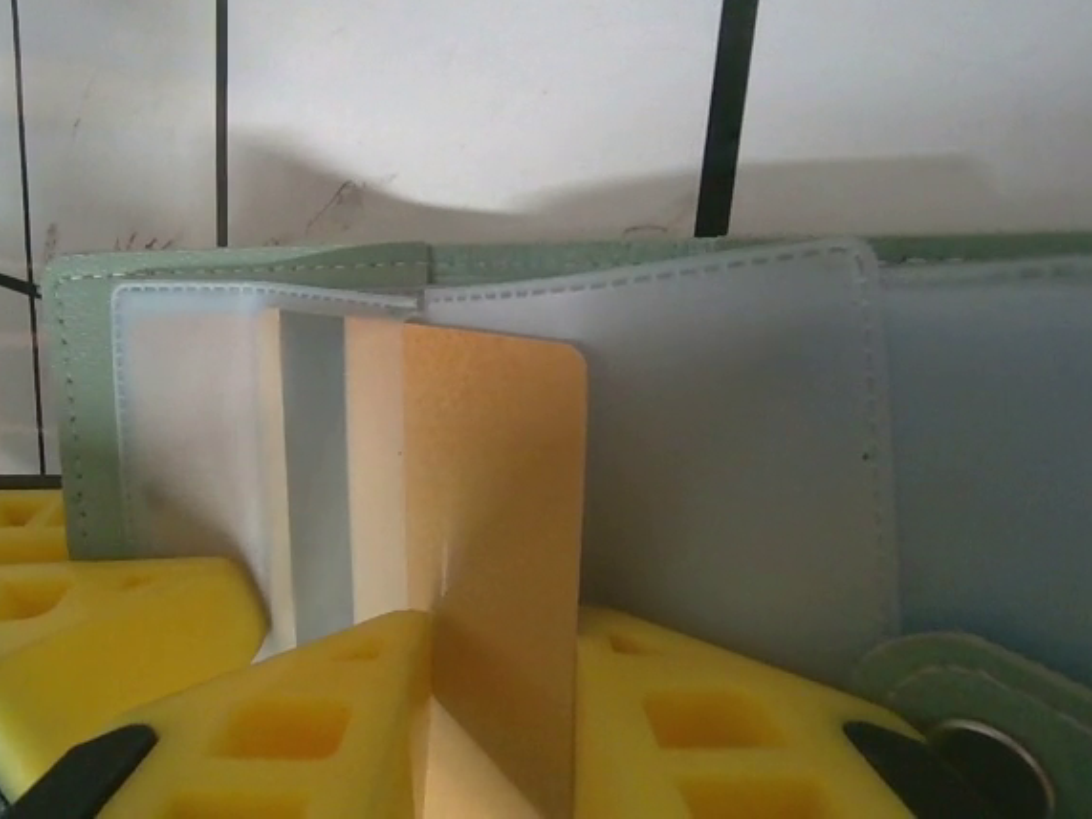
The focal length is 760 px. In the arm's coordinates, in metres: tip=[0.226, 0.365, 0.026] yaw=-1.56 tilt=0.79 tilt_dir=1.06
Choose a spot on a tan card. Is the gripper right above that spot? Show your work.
Tan card: at (490, 532)
Going straight down, the gripper lands at: (496, 646)
Error right in the image ~ 0.003 m
Error up in the image ~ 0.017 m
Image right, in the arm's axes = (cos(yaw), sin(yaw)) = (cos(-1.56), sin(-1.56)) = (0.011, -1.000)
Image up, in the arm's axes = (-sin(yaw), cos(yaw)) = (1.000, 0.011)
Move = error right * image right + error up * image up = 0.003 * (0.011, -1.000) + 0.017 * (1.000, 0.011) = (0.017, -0.003) m
Goal = tip + move = (0.226, 0.365) + (0.017, -0.003) = (0.243, 0.362) m
Distance to move = sqrt(0.017**2 + (-0.003)**2) = 0.017 m
Lined up (within 0.02 m)? 0.017 < 0.02, so yes
